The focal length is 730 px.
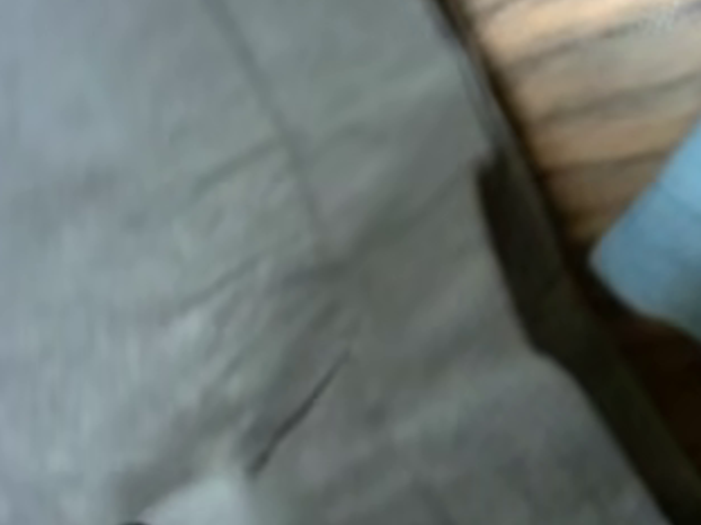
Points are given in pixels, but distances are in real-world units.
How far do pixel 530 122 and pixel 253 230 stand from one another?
0.05m

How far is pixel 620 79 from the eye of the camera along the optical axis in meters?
0.10

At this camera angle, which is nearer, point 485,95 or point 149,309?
point 485,95

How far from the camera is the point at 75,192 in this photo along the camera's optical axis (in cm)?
15.9

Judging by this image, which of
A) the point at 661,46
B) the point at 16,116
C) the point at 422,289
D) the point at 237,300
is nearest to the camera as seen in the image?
the point at 661,46

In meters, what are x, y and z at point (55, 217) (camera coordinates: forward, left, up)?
(0.166, 0.062, 0.009)

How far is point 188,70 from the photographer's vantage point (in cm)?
13.4

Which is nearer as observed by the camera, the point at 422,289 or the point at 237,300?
the point at 422,289

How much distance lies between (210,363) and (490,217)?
0.211 feet

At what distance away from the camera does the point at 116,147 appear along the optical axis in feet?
0.49

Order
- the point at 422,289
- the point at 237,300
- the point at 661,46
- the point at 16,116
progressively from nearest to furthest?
the point at 661,46 < the point at 422,289 < the point at 237,300 < the point at 16,116

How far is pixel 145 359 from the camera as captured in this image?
0.16 m

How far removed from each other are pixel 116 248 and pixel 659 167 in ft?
0.35

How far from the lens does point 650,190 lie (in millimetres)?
97

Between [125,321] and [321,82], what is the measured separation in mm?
68

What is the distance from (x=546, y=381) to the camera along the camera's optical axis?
0.11 m

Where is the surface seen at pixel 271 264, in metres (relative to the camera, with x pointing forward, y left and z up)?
(0.132, 0.013, -0.001)

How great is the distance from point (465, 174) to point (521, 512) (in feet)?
0.19

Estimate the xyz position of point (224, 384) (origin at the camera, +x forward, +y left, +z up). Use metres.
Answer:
(0.145, 0.024, -0.024)

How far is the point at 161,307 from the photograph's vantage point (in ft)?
0.49

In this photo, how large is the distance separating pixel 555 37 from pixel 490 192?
0.03 meters

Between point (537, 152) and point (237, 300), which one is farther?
point (237, 300)

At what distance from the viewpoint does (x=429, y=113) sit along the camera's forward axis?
113 mm
